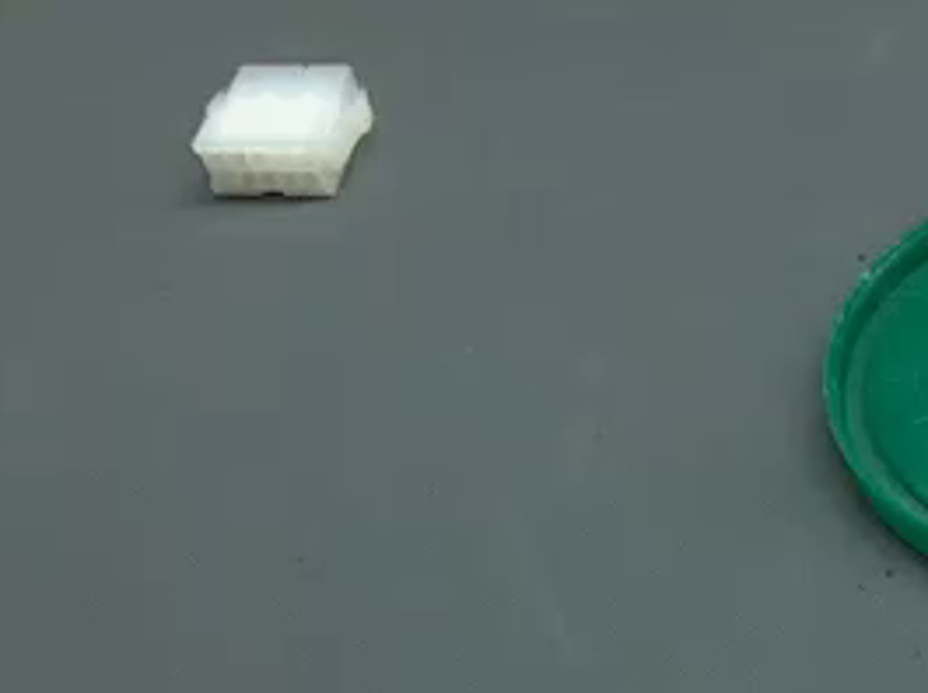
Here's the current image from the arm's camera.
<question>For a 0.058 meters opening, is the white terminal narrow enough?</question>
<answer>yes</answer>
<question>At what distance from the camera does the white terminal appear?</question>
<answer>about 0.390 meters</answer>
